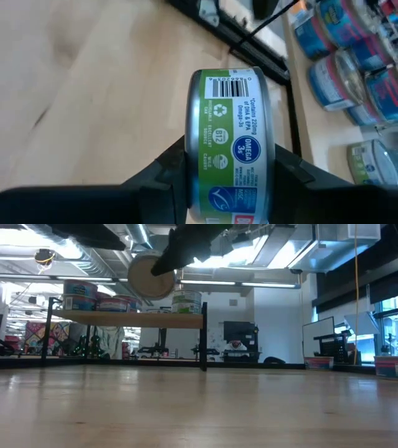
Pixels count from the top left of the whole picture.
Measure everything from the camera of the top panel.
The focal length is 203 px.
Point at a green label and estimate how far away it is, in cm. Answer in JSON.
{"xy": [230, 143], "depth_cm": 8.0}
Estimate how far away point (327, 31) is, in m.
0.297
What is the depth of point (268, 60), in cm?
52.1
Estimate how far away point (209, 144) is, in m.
0.081
